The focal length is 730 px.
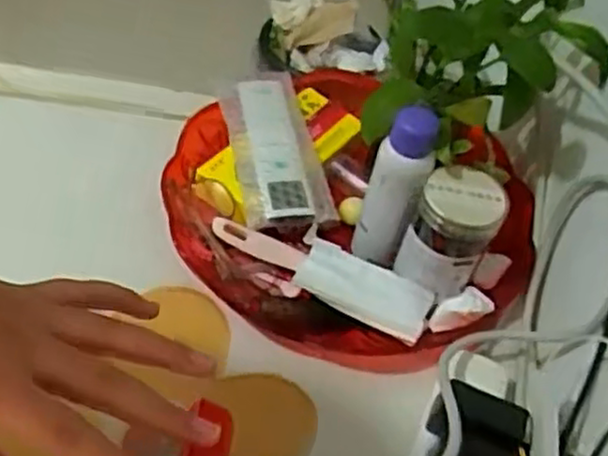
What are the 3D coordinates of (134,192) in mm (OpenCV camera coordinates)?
(-193, -40, 824)

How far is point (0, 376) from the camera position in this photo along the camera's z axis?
0.950ft

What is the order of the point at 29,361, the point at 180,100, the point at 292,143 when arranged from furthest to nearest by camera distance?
the point at 180,100 → the point at 292,143 → the point at 29,361

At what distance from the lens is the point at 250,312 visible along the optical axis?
60.3 cm

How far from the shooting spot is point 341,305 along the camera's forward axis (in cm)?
61.6

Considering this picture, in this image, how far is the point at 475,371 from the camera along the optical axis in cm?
58.7

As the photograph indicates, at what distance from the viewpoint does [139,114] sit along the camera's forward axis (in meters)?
0.77

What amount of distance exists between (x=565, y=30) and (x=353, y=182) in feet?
0.77

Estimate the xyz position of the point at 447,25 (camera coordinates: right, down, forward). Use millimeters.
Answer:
(100, -142, 530)

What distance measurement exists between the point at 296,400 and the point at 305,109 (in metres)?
0.30

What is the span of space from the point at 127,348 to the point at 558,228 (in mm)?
417

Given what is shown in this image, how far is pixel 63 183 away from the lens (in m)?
0.84

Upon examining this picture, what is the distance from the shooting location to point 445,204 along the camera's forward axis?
57.3 centimetres

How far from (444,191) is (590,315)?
13.7 cm

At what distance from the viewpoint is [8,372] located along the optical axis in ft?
0.95

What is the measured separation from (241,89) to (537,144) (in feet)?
0.94

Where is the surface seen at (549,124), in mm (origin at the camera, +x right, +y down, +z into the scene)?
(222, -94, 690)

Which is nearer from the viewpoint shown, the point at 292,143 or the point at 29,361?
the point at 29,361

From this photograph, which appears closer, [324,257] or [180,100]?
[324,257]

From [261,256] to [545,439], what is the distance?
0.850 feet

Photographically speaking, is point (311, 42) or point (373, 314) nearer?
point (373, 314)

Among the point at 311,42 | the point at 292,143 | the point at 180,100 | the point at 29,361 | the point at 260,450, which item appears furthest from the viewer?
the point at 311,42

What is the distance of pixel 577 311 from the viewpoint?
21.81 inches
